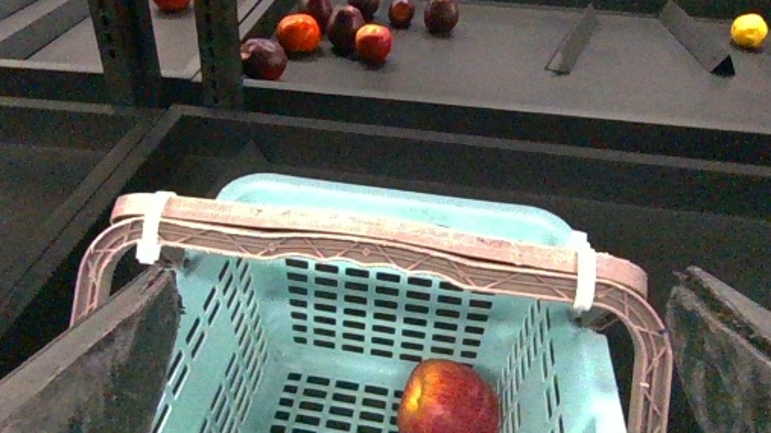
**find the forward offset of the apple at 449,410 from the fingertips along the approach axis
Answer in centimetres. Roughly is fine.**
24 centimetres

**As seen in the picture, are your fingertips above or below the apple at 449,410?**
Above

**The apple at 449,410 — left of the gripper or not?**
No

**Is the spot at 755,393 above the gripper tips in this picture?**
No

